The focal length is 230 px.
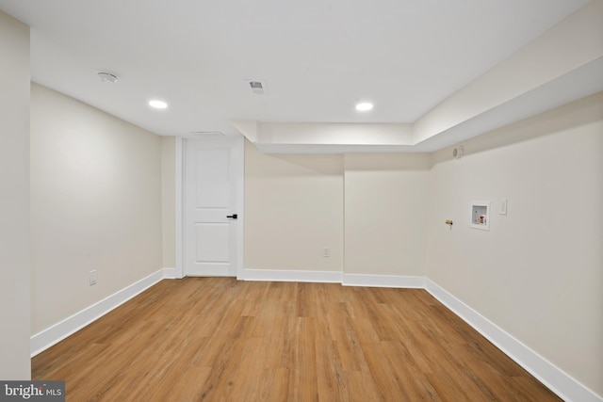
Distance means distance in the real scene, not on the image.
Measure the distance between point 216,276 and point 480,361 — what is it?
3351mm

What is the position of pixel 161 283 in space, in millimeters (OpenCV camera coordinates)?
(-2054, 1217, 3334)

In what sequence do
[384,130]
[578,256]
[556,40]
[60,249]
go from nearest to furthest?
[556,40] → [578,256] → [60,249] → [384,130]

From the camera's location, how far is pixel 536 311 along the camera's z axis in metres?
1.69

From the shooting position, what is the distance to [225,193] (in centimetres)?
362

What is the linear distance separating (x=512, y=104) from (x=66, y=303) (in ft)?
13.0

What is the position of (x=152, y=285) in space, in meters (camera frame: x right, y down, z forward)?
(-2.13, 1.21, 3.25)

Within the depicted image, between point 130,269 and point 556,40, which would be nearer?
point 556,40

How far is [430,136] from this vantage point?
2373 mm

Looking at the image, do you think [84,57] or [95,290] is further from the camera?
[95,290]

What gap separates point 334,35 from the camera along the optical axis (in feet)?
4.10

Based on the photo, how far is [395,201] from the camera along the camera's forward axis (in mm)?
3256

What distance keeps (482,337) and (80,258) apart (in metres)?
3.93

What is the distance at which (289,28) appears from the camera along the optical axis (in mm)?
1201

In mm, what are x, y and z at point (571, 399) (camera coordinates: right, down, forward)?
(1724, 1270, 1450)

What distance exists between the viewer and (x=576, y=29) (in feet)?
3.59

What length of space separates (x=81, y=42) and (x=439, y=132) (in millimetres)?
2780

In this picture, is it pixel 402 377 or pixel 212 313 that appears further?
pixel 212 313

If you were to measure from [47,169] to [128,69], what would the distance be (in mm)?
1198

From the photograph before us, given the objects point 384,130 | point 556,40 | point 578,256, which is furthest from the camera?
point 384,130

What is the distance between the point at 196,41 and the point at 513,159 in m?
2.53

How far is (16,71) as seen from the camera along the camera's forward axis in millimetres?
1182

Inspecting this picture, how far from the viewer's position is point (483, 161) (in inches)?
87.8
